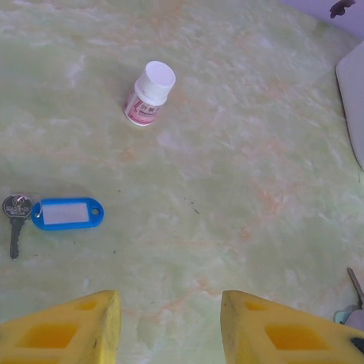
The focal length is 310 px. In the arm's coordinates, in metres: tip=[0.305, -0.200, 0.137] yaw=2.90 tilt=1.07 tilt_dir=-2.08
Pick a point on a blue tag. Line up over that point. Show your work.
Blue tag: pixel (68, 213)
Going straight down, the gripper lands at: (86, 322)
Offset right in the picture ≈ -0.023 m
Offset up in the picture ≈ 0.067 m
Picture right, in the arm's axes = (cos(yaw), sin(yaw)) = (cos(2.90), sin(2.90)) = (-0.971, 0.239)
Picture up, in the arm's axes = (-sin(yaw), cos(yaw)) = (-0.239, -0.971)
Move = offset right × picture right + offset up × picture up = -0.023 × (-0.971, 0.239) + 0.067 × (-0.239, -0.971) = (0.006, -0.071) m
Target = tip + move = (0.305, -0.200) + (0.006, -0.071) = (0.311, -0.271) m
Length of the move = √(0.006² + (-0.071)²) = 0.071 m
Lined up already (within 0.02 m)? 0.071 ≥ 0.02, so no
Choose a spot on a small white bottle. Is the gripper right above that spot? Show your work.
Small white bottle: pixel (150, 94)
Going straight down, the gripper lands at: (86, 322)
Offset right in the picture ≈ 0.017 m
Offset up in the picture ≈ 0.160 m
Picture right, in the arm's axes = (cos(yaw), sin(yaw)) = (cos(2.90), sin(2.90)) = (-0.971, 0.239)
Picture up, in the arm's axes = (-sin(yaw), cos(yaw)) = (-0.239, -0.971)
Move = offset right × picture right + offset up × picture up = 0.017 × (-0.971, 0.239) + 0.160 × (-0.239, -0.971) = (-0.055, -0.151) m
Target = tip + move = (0.305, -0.200) + (-0.055, -0.151) = (0.250, -0.351) m
Length of the move = √((-0.055)² + (-0.151)²) = 0.161 m
Lined up (within 0.02 m)? 0.161 ≥ 0.02, so no
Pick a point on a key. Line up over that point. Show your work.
Key: pixel (15, 221)
Going straight down, the gripper lands at: (86, 322)
Offset right in the picture ≈ -0.054 m
Offset up in the picture ≈ 0.057 m
Picture right, in the arm's axes = (cos(yaw), sin(yaw)) = (cos(2.90), sin(2.90)) = (-0.971, 0.239)
Picture up, in the arm's axes = (-sin(yaw), cos(yaw)) = (-0.239, -0.971)
Move = offset right × picture right + offset up × picture up = -0.054 × (-0.971, 0.239) + 0.057 × (-0.239, -0.971) = (0.039, -0.068) m
Target = tip + move = (0.305, -0.200) + (0.039, -0.068) = (0.344, -0.268) m
Length of the move = √(0.039² + (-0.068)²) = 0.078 m
Lined up already (within 0.02 m)? 0.078 ≥ 0.02, so no
